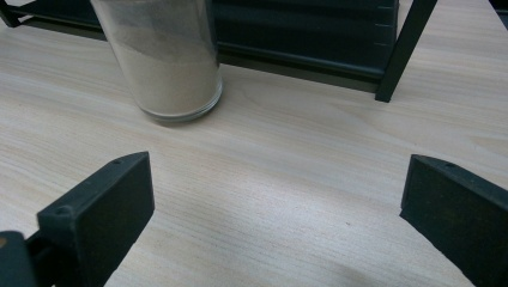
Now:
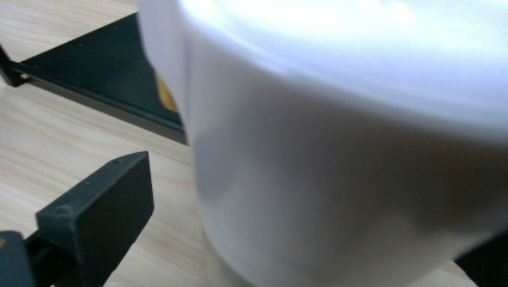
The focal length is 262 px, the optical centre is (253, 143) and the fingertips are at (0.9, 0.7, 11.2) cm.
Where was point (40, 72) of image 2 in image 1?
[39, 10]
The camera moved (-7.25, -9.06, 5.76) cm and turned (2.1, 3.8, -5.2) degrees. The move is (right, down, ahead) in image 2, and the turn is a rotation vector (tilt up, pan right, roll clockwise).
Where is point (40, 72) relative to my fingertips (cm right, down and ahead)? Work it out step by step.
In image 1: (39, 10)
Lens distortion: small
With the camera's turn undone = (39, 10) rotated by (-2.1, -3.8, 5.2) degrees = (26, -5)
Parallax in y = -5 - 72 = -77 px
Pixels from centre = -5 - 143 = -148 px
Depth = (focal length * move down - pixels from centre * move ahead) / parallax = (262 * (-9.06) - (-148) * 5.76) / (-77) = (-2373.72 - (-852.48)) / (-77) = -1521.24 / (-77) = 19.8 cm
Right of the camera ≈ -16.4 cm
Down from the camera ≈ -5.4 cm
Offset = (right, down, depth) - fingertips = (-16.4, -5.4, 19.8) - (0.9, 0.7, 11.2) = (-17.3, -6.1, 8.6) cm
Between the fingers? no
